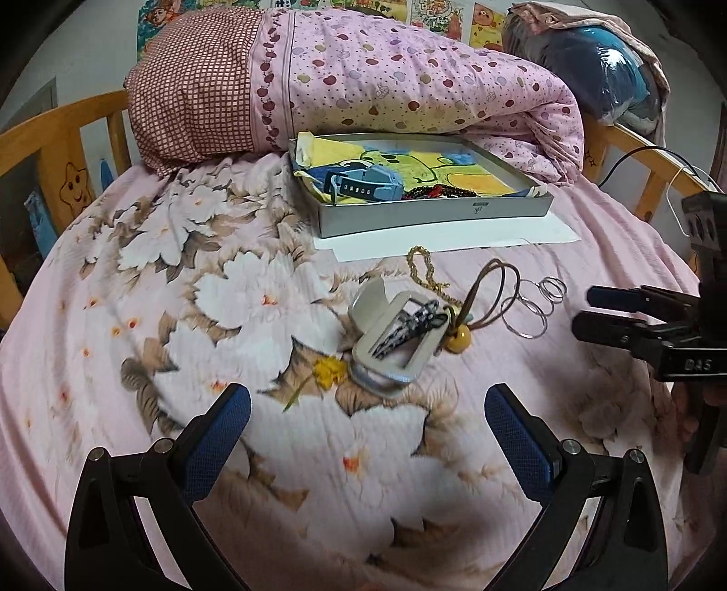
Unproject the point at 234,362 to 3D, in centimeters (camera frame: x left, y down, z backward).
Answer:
(7.8, 3.3, -15.3)

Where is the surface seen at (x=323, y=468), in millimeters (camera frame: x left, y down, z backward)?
(20, 78, -117)

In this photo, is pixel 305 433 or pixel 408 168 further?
pixel 408 168

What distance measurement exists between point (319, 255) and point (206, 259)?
0.100 m

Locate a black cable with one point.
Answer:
[657, 147]

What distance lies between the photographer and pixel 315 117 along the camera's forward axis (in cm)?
36.1

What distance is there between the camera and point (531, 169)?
1.500 ft

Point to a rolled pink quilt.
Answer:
(363, 82)

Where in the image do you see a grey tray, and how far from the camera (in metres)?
(432, 213), 0.277 metres

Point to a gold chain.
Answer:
(422, 272)

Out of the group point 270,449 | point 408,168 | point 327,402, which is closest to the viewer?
point 270,449

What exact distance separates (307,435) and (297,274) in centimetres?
12.4

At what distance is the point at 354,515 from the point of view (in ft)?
0.333

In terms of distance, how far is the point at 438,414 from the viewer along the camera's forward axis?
0.143 metres

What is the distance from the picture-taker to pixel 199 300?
182 mm

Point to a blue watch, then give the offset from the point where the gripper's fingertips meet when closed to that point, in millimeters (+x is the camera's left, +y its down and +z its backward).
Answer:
[363, 183], offset (1, -157, -130)

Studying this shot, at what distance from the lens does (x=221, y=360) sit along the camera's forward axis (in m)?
0.151

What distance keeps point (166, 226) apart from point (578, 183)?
0.778m

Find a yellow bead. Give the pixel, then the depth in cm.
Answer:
[459,339], 17.0 cm

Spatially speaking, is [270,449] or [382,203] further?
[382,203]

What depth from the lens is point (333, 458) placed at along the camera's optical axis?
0.121 metres

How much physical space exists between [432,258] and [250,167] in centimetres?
33.2

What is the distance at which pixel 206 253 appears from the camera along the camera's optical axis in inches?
8.38
